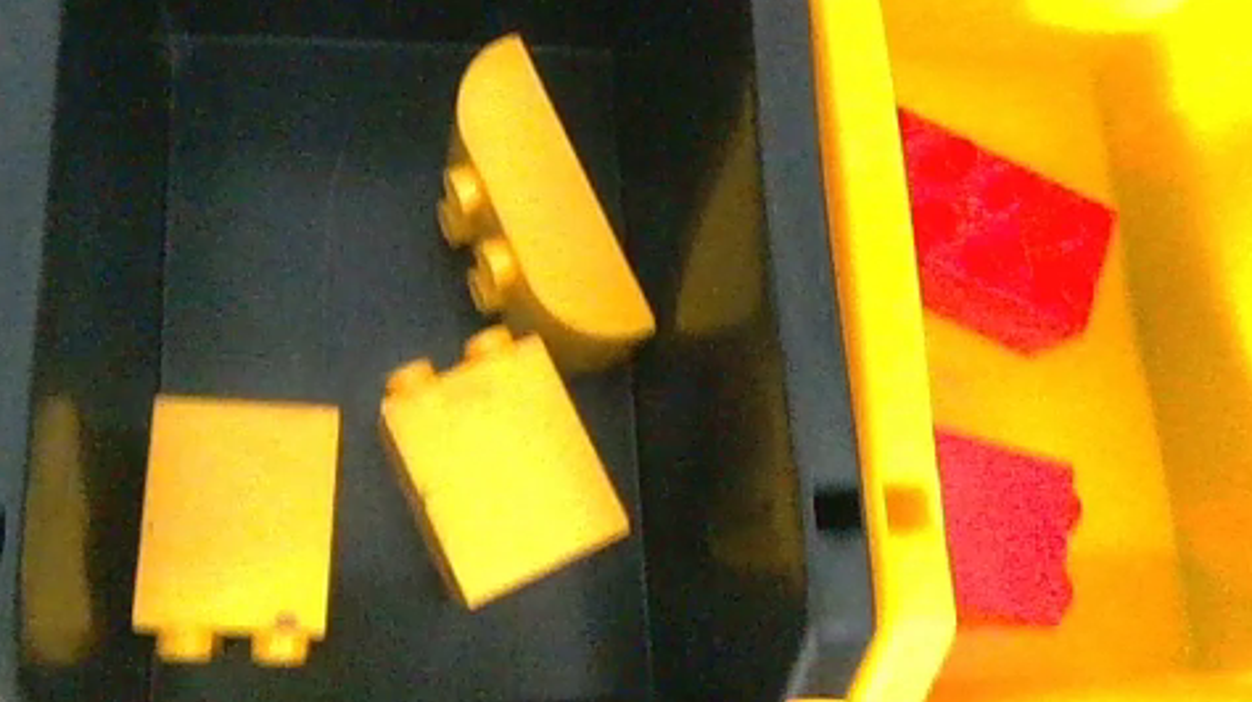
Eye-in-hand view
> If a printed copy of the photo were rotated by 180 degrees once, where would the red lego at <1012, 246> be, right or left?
left
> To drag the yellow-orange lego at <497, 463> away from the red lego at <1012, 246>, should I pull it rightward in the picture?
no
